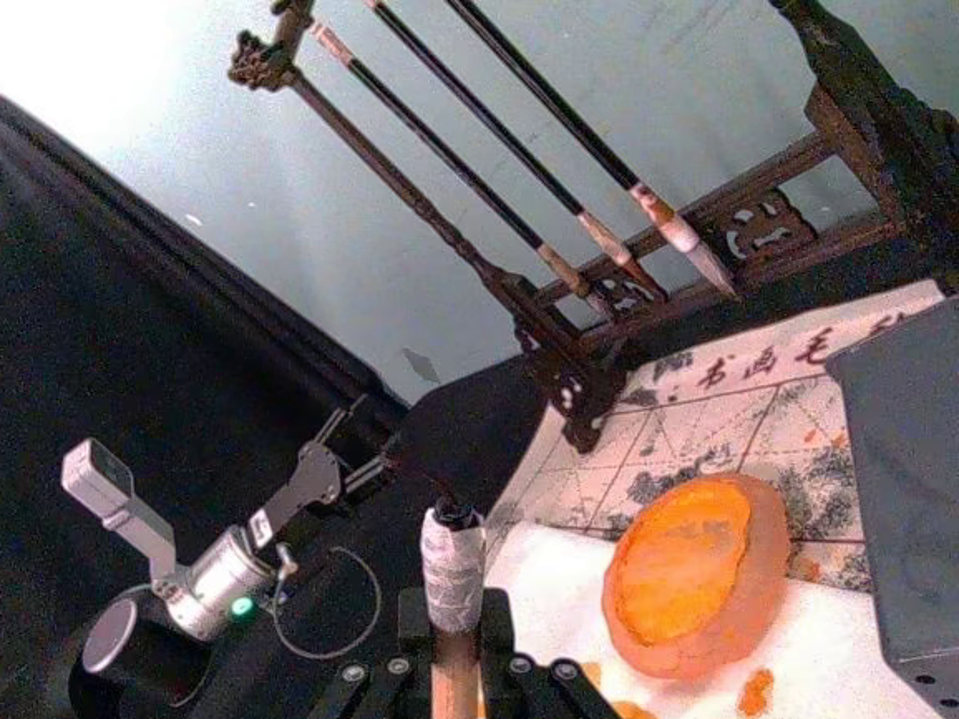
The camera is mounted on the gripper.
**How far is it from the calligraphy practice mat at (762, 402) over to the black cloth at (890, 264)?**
96 millimetres

